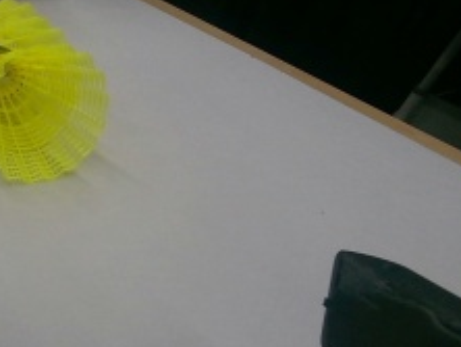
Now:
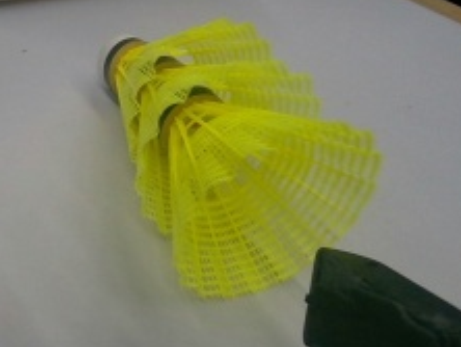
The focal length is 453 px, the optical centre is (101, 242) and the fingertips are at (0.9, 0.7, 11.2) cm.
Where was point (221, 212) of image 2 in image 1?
[23, 132]
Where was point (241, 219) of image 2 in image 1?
[38, 136]
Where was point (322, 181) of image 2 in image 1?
[83, 102]
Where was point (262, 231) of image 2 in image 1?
[52, 143]
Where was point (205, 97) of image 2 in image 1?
[1, 51]
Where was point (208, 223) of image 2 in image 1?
[13, 138]
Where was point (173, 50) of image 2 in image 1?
out of view
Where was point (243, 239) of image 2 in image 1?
[40, 149]
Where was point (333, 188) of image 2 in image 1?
[89, 105]
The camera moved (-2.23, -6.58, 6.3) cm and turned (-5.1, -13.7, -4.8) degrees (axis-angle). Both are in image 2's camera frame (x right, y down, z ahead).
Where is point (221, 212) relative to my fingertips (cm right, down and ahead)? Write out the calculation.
Same point in image 1: (23, 132)
Lens distortion: small
Corrected for the turn = (23, 132) rotated by (5.1, 13.7, 4.8) degrees = (143, 88)
Disparity in y = 88 - 212 = -124 px
Pixels from centre = 88 - 242 = -154 px
Depth = (focal length * move down - pixels from centre * move ahead) / disparity = (453 * (-6.58) - (-154) * 6.3) / (-124) = (-2980.74 - (-970.2)) / (-124) = -2010.54 / (-124) = 16.2 cm
Right of the camera = (x - centre x) * depth / focal length = (221 - 101) * 16.2 / 453 = 4.3 cm
Down from the camera = (y - centre y) * depth / focal length = (212 - 242) * 16.2 / 453 = -1.1 cm
From the fingertips = (right, down, depth) - fingertips = (4.3, -1.1, 16.2) - (0.9, 0.7, 11.2) = (3.4, -1.8, 5.0) cm
If I closed now, would that point be between the fingertips? no
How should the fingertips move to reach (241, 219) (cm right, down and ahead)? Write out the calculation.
Same point in image 1: (38, 136)
Lens distortion: small
Corrected for the turn = (38, 136) rotated by (5.1, 13.7, 4.8) degrees = (158, 92)
Disparity in y = 92 - 219 = -127 px
Pixels from centre = 92 - 242 = -150 px
Depth = (focal length * move down - pixels from centre * move ahead) / disparity = (453 * (-6.58) - (-150) * 6.3) / (-127) = (-2980.74 - (-945)) / (-127) = -2035.74 / (-127) = 16.0 cm
Right of the camera = (x - centre x) * depth / focal length = (241 - 101) * 16.0 / 453 = 4.9 cm
Down from the camera = (y - centre y) * depth / focal length = (219 - 242) * 16.0 / 453 = -0.8 cm
From the fingertips = (right, down, depth) - fingertips = (4.9, -0.8, 16.0) - (0.9, 0.7, 11.2) = (4.0, -1.5, 4.8) cm
If I closed now, would that point be between the fingertips? no
